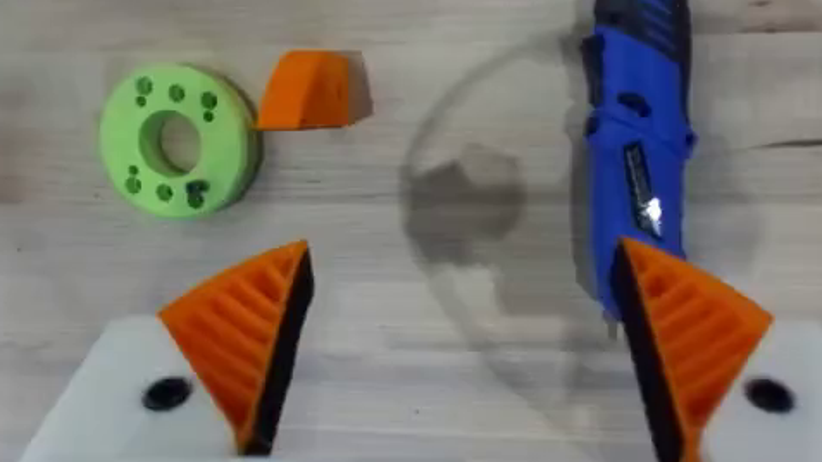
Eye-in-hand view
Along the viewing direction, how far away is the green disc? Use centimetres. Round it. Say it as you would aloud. Thirty-five centimetres.
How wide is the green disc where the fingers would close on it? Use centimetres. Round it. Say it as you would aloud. Nine centimetres.
